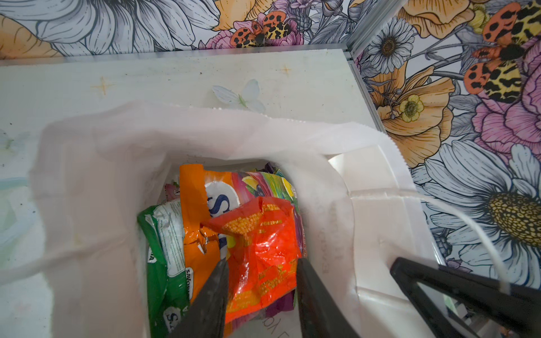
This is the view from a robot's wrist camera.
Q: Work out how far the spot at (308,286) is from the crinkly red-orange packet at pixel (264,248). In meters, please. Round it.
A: Approx. 0.07 meters
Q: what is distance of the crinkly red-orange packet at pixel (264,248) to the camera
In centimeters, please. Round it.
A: Approx. 14 centimeters
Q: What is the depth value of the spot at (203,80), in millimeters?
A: Approx. 400 millimeters
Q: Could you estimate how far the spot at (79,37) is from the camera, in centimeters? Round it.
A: Approx. 33 centimeters
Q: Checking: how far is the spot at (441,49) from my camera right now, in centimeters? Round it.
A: Approx. 41 centimeters
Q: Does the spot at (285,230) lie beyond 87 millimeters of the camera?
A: Yes
